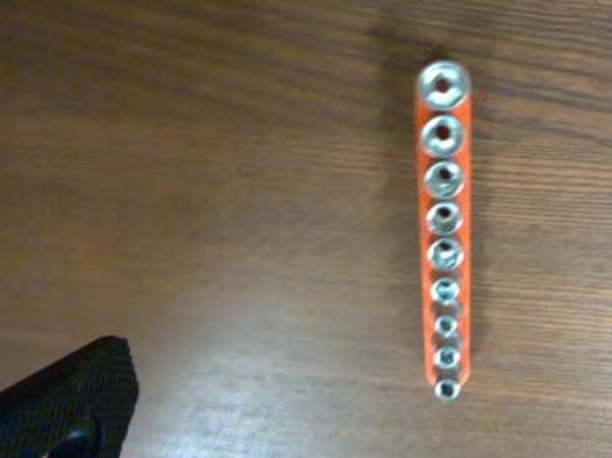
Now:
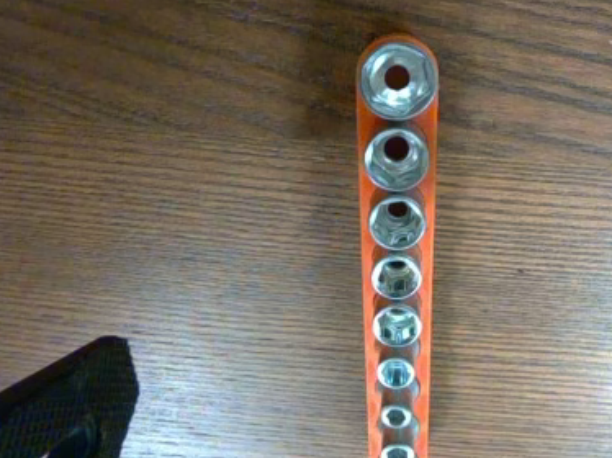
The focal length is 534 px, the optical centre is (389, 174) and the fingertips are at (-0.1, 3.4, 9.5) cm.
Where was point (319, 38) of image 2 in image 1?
[391, 64]
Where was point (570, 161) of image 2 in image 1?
[564, 143]
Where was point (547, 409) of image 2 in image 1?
[560, 337]
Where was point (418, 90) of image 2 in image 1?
[456, 97]
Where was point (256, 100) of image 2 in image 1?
[346, 106]
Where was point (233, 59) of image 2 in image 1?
[332, 80]
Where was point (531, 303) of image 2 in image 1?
[542, 251]
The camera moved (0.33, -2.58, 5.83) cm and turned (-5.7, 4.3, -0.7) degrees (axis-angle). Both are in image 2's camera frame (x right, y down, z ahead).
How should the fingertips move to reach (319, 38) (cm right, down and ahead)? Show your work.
In image 1: (391, 64)
Lens distortion: small
With the camera's turn undone = (391, 64) rotated by (5.7, -4.3, 0.7) degrees = (352, 7)
Disparity in x = 352 - 319 = 33 px
Pixels from centre = 352 - 389 = -37 px
Depth = (focal length * move right - pixels from centre * move ahead) / disparity = (534 * 0.33 - (-37) * 5.83) / 33 = (176.22 - (-215.71)) / 33 = 391.93 / 33 = 11.9 cm
Right of the camera = (x - centre x) * depth / focal length = (319 - 389) * 11.9 / 534 = -1.6 cm
Down from the camera = (y - centre y) * depth / focal length = (38 - 174) * 11.9 / 534 = -3.0 cm
Offset = (right, down, depth) - fingertips = (-1.6, -3.0, 11.9) - (-0.1, 3.4, 9.5) = (-1.5, -6.4, 2.4) cm
Between the fingers? no
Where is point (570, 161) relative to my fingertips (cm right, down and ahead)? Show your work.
In image 1: (564, 143)
Lens distortion: small
With the camera's turn undone = (564, 143) rotated by (5.7, -4.3, 0.7) degrees = (523, 92)
Disparity in y = 92 - 161 = -69 px
Pixels from centre = 92 - 174 = -82 px
Depth = (focal length * move down - pixels from centre * move ahead) / disparity = (534 * (-2.58) - (-82) * 5.83) / (-69) = (-1377.72 - (-478.06)) / (-69) = -899.66 / (-69) = 13.0 cm
Right of the camera = (x - centre x) * depth / focal length = (570 - 389) * 13.0 / 534 = 4.4 cm
Down from the camera = (y - centre y) * depth / focal length = (161 - 174) * 13.0 / 534 = -0.3 cm
Offset = (right, down, depth) - fingertips = (4.4, -0.3, 13.0) - (-0.1, 3.4, 9.5) = (4.5, -3.7, 3.5) cm
Between the fingers? no
